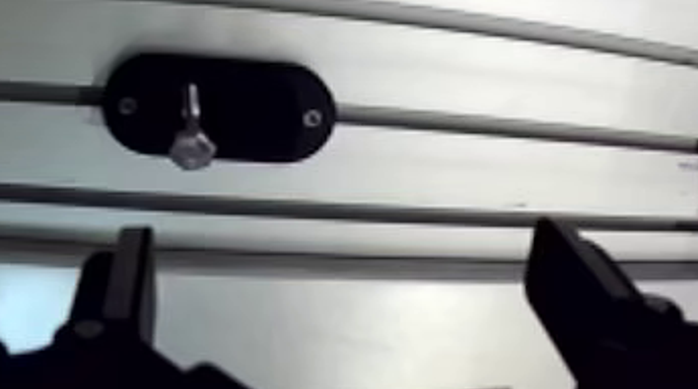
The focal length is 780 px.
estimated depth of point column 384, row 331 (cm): 41
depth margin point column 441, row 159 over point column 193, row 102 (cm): 7
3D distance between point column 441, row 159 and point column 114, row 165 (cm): 16
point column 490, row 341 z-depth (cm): 43
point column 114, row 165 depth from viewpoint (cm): 35
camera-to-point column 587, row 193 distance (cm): 42
